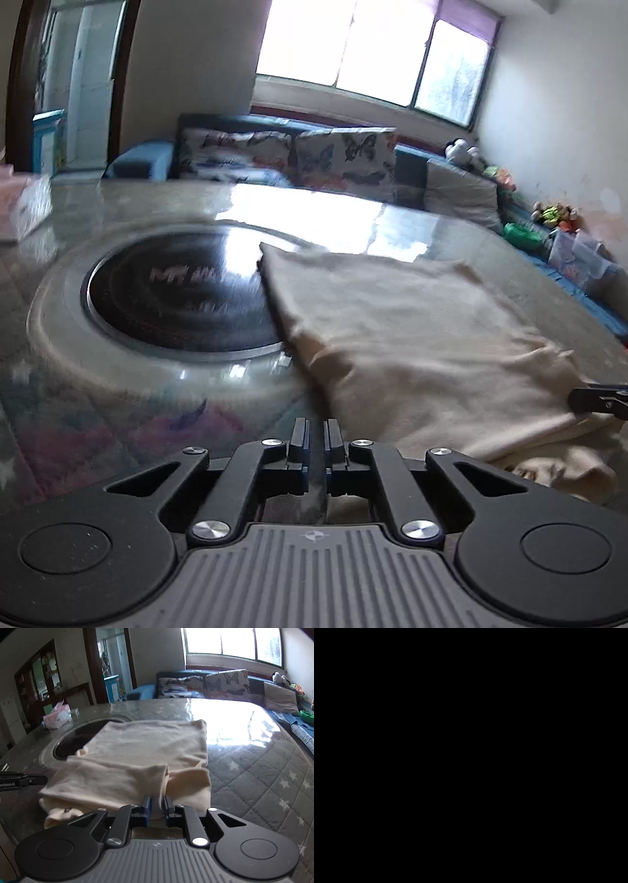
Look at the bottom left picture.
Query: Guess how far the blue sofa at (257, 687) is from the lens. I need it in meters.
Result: approx. 1.475 meters
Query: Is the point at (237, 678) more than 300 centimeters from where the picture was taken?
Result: no
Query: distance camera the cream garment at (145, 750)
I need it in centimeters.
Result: approx. 28.7 centimeters
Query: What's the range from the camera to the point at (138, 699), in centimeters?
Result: approx. 138.9 centimeters
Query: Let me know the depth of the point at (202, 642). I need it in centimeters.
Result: approx. 190.5 centimeters
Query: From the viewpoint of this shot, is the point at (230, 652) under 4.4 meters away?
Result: yes
